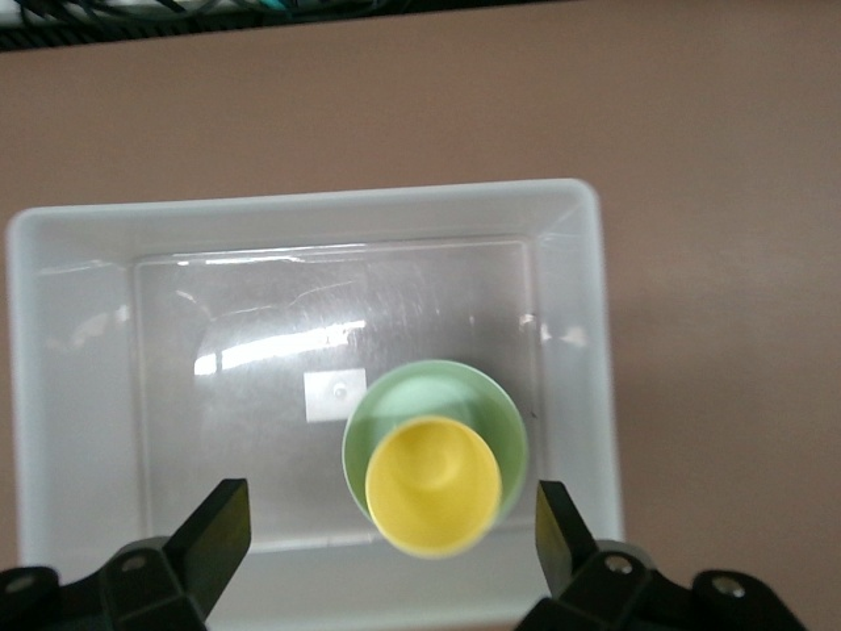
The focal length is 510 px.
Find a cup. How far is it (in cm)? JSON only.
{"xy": [436, 446], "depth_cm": 33.4}
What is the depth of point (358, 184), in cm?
37.5
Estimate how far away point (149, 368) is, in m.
0.36
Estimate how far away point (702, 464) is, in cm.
38.0
